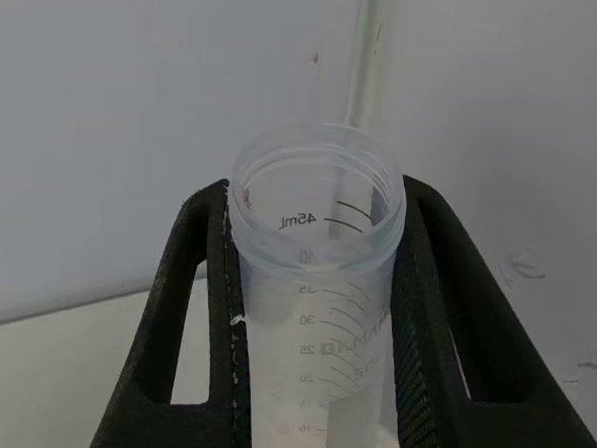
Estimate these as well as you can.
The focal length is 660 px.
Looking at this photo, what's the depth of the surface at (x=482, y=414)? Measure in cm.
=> around 10.4 cm
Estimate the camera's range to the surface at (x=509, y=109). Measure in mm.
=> around 222 mm
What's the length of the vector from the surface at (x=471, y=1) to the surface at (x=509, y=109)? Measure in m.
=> around 0.038 m
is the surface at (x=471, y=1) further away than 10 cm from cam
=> yep
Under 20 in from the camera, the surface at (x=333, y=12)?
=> yep
